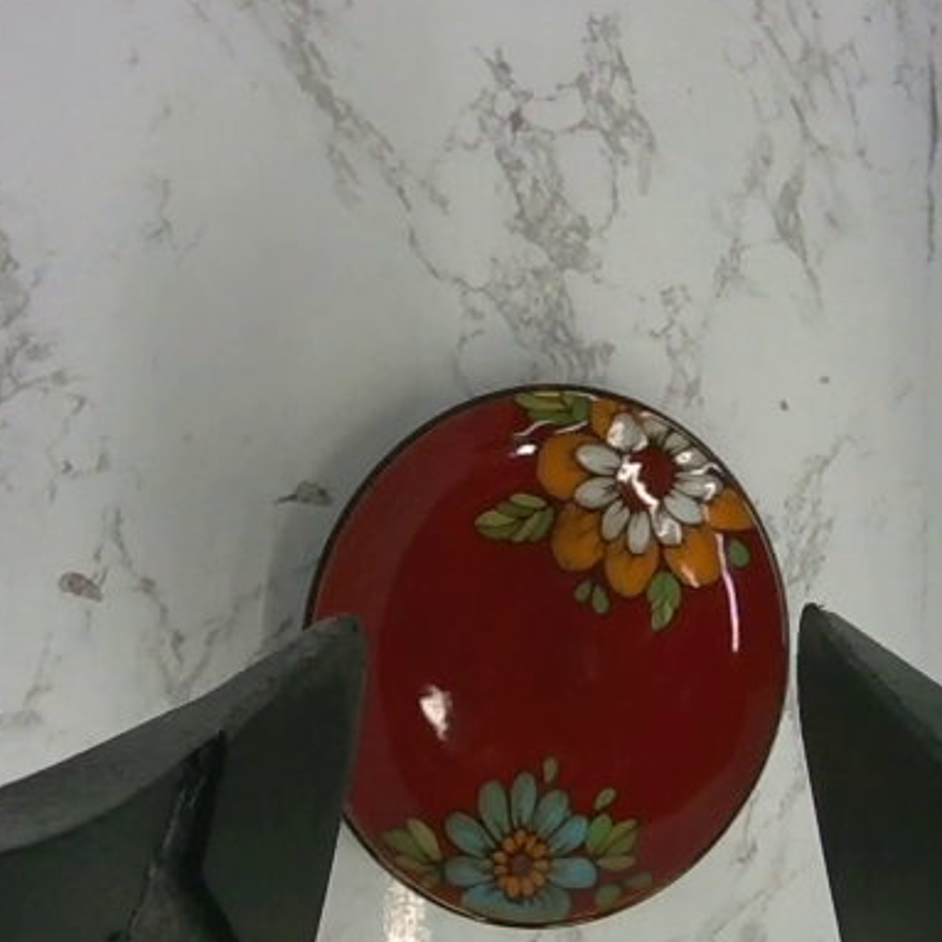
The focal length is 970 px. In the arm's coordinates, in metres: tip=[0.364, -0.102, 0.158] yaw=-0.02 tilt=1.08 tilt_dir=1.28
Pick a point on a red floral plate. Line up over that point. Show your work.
Red floral plate: at (559, 576)
Where the gripper would land: (353, 642)
Offset right in the picture ≈ 0.061 m
Offset up in the picture ≈ 0.020 m
Picture right, in the arm's axes = (cos(yaw), sin(yaw)) = (cos(-0.02), sin(-0.02)) = (1.000, -0.020)
Picture up, in the arm's axes = (-sin(yaw), cos(yaw)) = (0.020, 1.000)
Move = offset right * picture right + offset up * picture up = 0.061 * (1.000, -0.020) + 0.020 * (0.020, 1.000) = (0.061, 0.019) m
New position = tip + move = (0.364, -0.102) + (0.061, 0.019) = (0.425, -0.083) m
Distance to move = sqrt(0.061^2 + 0.019^2) = 0.064 m
Lined up to begin with (within 0.02 m)? 0.064 >= 0.02, so no
